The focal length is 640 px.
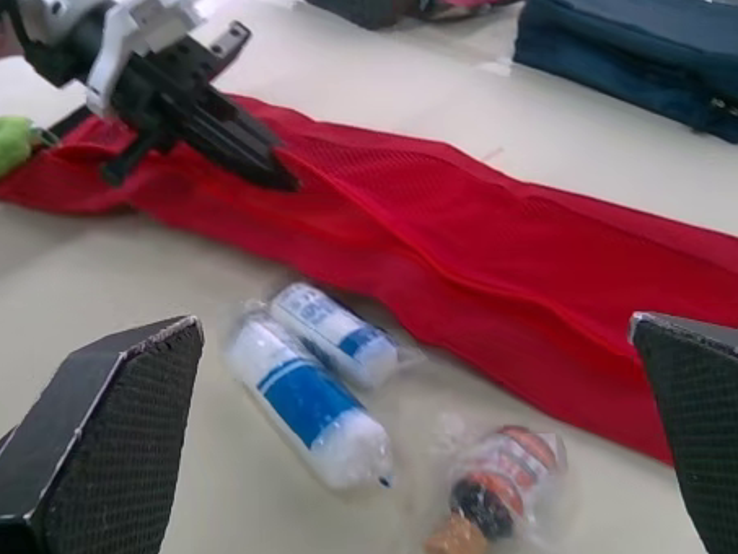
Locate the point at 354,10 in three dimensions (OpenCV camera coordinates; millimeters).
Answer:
(-15, -266, 643)

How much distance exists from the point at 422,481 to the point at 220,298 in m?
0.148

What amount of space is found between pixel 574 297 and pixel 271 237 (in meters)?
0.167

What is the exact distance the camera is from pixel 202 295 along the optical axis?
33.7cm

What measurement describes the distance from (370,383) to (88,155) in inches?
9.70

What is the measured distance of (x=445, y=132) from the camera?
18.88 inches

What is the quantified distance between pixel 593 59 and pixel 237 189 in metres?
0.335

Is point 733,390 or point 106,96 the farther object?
point 106,96

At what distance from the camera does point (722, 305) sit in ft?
1.084

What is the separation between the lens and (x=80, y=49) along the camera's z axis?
1.162 ft

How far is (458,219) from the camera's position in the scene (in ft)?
1.221

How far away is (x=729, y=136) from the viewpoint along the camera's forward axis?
0.481 meters

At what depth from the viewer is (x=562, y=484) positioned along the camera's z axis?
0.831ft

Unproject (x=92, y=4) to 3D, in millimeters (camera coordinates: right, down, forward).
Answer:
(-153, -151, 350)

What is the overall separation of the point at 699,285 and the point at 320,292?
202mm

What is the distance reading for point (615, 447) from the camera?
0.881ft

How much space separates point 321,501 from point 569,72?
448mm

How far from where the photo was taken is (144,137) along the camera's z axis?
1.178ft

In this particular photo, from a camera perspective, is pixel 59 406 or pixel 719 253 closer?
pixel 59 406

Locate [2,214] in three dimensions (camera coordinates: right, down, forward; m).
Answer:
(-0.232, -0.040, 0.393)

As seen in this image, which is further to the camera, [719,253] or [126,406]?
[719,253]
